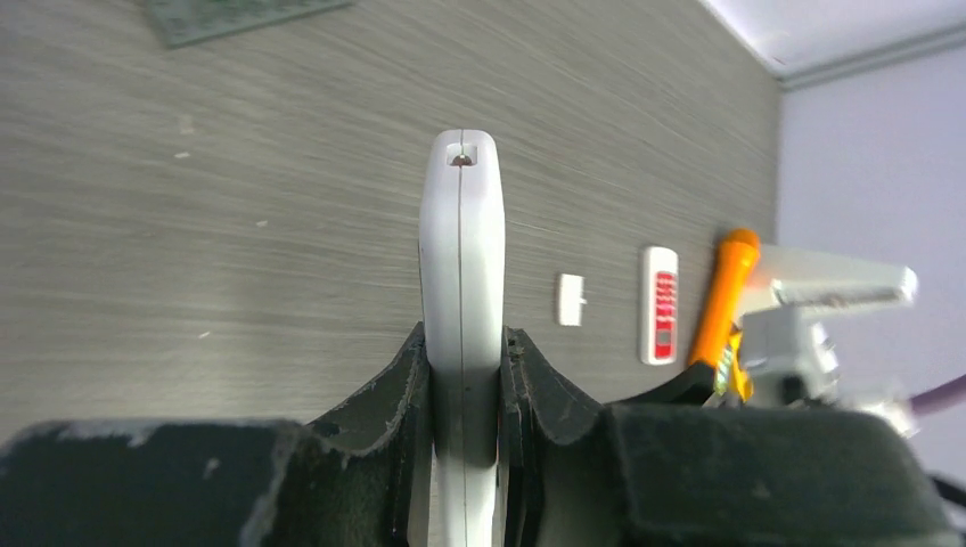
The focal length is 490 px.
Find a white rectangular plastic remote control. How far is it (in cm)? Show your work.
Pixel: (658, 259)
Endpoints: (658, 365), (660, 247)
Apparent size = √((660 − 658)² + (365 − 247)²) = 118 px
Actual size ≈ 13.4 cm
Depth = focal length × actual size ÷ apparent size = 490 × 13.4 ÷ 118 = 55.6 cm
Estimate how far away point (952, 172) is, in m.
0.703
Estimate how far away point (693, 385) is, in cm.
25.7
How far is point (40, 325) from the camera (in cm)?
23.5
